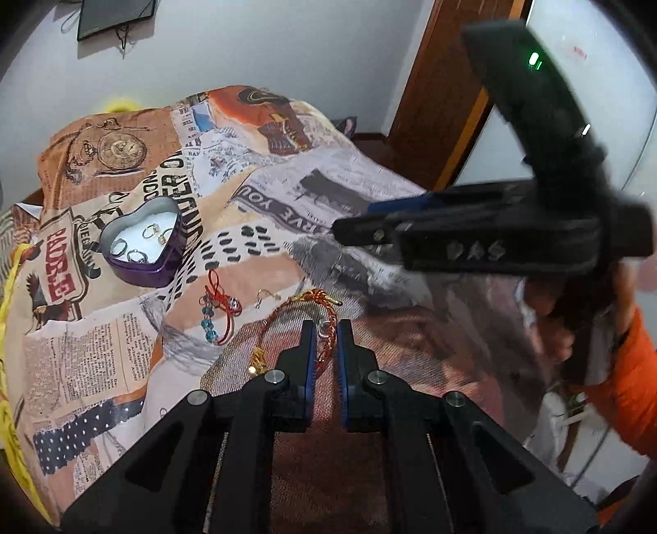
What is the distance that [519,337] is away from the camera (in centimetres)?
18.9

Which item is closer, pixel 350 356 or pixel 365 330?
pixel 350 356

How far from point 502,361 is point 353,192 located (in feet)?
0.868

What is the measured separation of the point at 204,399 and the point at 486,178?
1274mm

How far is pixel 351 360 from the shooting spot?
91mm

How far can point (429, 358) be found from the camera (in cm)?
12.9

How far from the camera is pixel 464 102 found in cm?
130.2

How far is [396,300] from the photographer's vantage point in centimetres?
17.4

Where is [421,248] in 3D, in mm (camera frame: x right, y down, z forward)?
(34, -6, 88)

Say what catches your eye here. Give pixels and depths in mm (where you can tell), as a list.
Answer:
- silver earring (263, 296): 171 mm
- purple heart-shaped tin (141, 242): 201 mm
- red-and-gold braided bracelet (304, 316)

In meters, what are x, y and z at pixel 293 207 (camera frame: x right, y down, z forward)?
(-0.037, -0.059, 0.254)

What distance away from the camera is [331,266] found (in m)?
0.197

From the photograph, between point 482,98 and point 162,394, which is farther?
point 482,98

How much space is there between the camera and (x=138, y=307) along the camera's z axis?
0.596ft

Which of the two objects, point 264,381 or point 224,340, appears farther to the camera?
point 224,340

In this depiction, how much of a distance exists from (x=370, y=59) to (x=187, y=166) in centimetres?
178.4

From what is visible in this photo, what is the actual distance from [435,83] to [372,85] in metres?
0.503

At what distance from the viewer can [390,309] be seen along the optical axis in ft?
0.550
